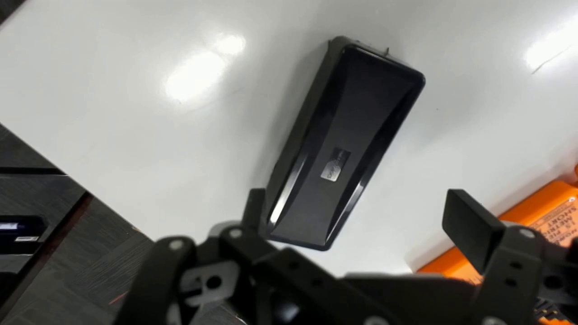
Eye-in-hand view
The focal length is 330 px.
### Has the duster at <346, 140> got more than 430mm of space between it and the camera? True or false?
False.

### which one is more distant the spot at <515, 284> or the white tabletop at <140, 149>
The white tabletop at <140, 149> is more distant.

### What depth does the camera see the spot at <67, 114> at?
Approximately 18.5cm.

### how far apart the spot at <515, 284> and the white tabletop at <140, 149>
Roughly 19.1cm.

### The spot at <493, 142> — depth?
It's roughly 22.5cm from the lens.

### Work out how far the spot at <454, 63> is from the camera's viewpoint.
About 19.5cm.

